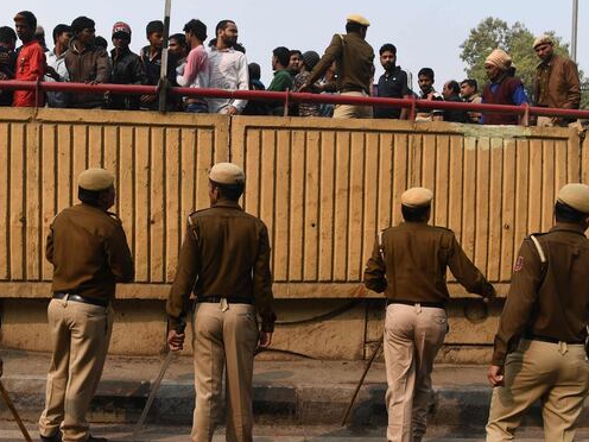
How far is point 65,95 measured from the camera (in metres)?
8.47

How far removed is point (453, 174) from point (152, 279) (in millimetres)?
3015

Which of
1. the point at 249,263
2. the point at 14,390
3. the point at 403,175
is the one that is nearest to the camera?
the point at 249,263

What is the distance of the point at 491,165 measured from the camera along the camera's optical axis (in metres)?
8.44

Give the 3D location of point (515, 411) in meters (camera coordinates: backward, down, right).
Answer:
(-4.59, 1.00, 1.16)

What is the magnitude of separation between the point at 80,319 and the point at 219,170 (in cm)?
146

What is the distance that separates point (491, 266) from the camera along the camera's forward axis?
8.42 metres

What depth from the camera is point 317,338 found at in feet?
26.8

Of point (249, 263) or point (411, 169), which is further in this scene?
point (411, 169)

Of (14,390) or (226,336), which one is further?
(14,390)

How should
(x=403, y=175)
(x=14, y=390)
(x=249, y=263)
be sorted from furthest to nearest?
1. (x=403, y=175)
2. (x=14, y=390)
3. (x=249, y=263)

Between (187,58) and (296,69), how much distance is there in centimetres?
194

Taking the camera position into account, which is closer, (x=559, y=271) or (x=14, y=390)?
(x=559, y=271)

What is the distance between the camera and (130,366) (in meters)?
7.50

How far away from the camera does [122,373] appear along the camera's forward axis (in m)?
7.19

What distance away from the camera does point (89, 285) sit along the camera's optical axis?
232 inches

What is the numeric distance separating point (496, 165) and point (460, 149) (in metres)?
0.40

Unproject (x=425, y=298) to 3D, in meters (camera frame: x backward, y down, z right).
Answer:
(-5.80, 0.52, 0.87)

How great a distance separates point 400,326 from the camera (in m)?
5.78

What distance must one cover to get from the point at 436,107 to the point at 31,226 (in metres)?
3.92

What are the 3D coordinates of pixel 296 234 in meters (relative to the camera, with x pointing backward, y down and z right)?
(-8.07, 0.13, 0.01)

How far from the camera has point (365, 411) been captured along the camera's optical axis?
22.7 ft

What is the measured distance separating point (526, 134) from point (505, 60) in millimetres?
1099
